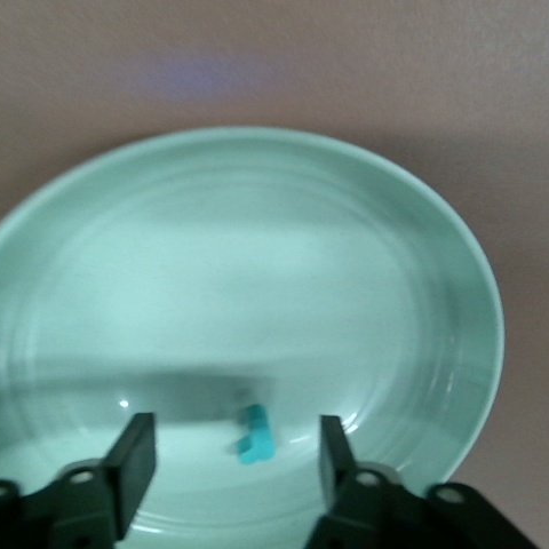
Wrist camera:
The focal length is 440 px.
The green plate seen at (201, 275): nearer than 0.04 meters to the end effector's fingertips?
no
